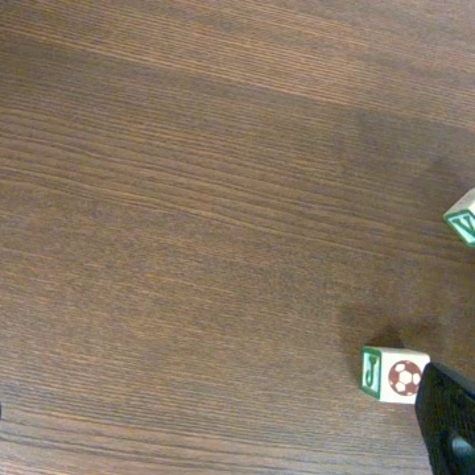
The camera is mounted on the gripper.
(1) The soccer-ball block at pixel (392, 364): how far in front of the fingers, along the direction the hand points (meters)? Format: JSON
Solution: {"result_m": 0.129}
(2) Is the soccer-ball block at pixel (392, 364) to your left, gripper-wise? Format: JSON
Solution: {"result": false}
